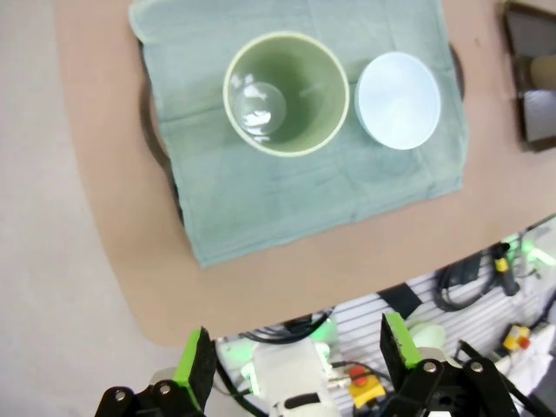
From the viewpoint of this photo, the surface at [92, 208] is 34.9cm away.
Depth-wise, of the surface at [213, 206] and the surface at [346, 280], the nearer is the surface at [213, 206].
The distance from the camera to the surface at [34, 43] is 82.7cm.
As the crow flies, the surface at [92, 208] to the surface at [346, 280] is 35.8cm.
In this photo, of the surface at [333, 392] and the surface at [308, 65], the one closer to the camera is the surface at [308, 65].
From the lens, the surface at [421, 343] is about 64.0cm away.
